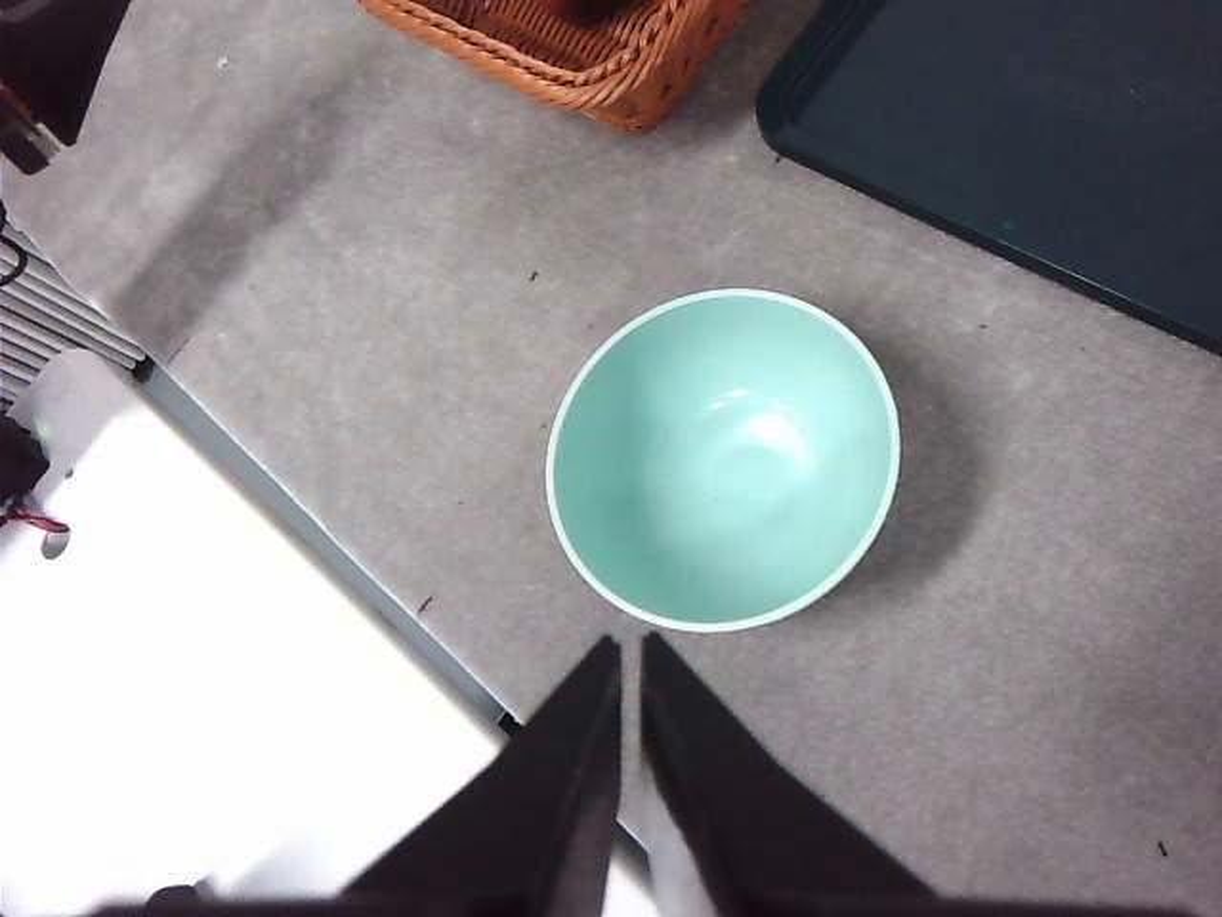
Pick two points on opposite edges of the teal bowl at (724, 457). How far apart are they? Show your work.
Actual size ≈ 12.3 cm
Opposite edges: (547, 460), (898, 460)
Apparent size = 898 - 547 = 351 px
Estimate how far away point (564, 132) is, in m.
0.42
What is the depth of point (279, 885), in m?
0.35
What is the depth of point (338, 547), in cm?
39.8
